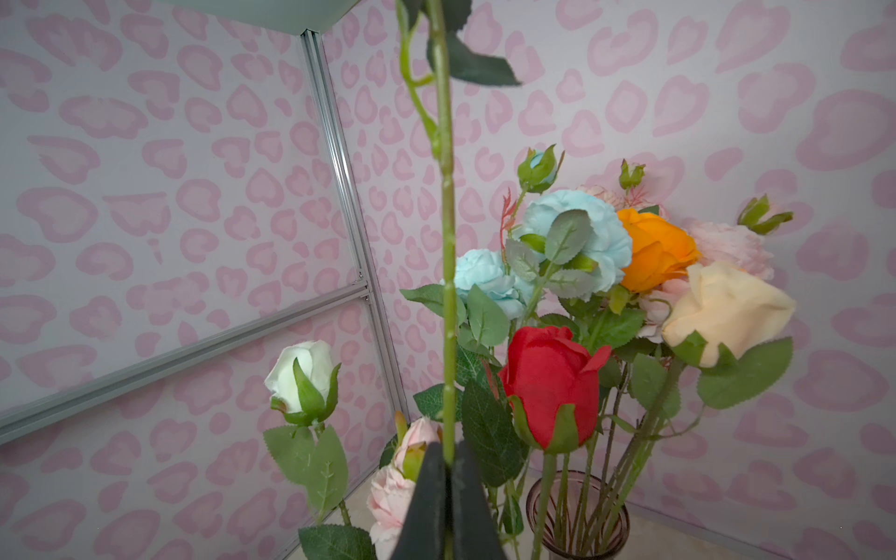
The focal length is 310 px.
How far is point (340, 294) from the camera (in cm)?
74.4
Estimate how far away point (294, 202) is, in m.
0.69
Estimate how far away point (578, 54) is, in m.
0.45
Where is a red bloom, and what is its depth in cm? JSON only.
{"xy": [549, 374], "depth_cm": 15.3}
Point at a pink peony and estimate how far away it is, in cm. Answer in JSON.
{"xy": [729, 243], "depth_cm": 24.6}
